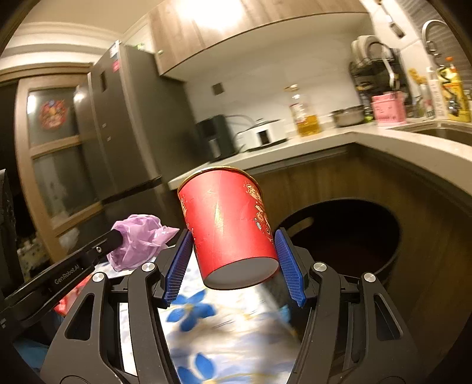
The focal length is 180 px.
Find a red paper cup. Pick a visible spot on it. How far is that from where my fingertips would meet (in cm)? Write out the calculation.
Where the fingertips would meet: at (235, 237), depth ~ 12.9 cm
Red paper cup: at (220, 199), depth ~ 12.2 cm
Ahead = object depth - fingertip depth = 12.2 - 12.9 = -0.7 cm
Right of the fingertips ~ -1.0 cm
Down from the fingertips ~ -2.9 cm
Total distance = sqrt(ahead**2 + right**2 + down**2) = sqrt((-0.7)**2 + (-1.0)**2 + (-2.9)**2) = 3.1 cm
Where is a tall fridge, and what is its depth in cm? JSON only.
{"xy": [135, 119], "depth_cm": 80.7}
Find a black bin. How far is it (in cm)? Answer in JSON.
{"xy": [353, 235], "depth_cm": 30.9}
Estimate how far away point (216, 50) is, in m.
0.924
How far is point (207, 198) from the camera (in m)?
0.124
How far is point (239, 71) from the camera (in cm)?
118.3
